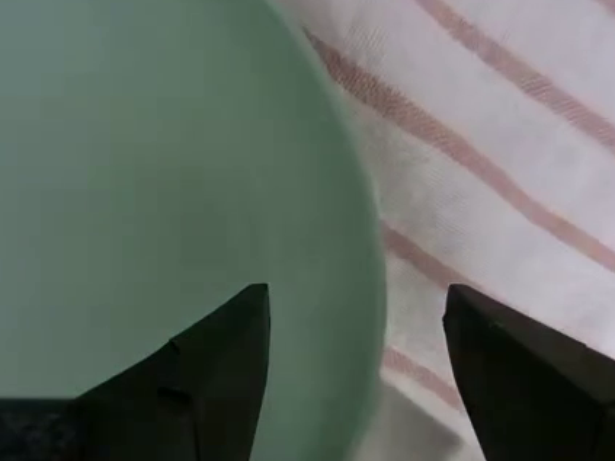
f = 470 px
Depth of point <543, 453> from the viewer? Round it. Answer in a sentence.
Its depth is about 7 centimeters.
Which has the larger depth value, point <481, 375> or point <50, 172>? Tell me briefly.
Probably point <50, 172>.
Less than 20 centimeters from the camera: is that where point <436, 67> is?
yes
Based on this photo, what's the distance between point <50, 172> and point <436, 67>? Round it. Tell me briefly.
Roughly 11 centimeters.
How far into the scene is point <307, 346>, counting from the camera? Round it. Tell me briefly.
14 centimeters, roughly.
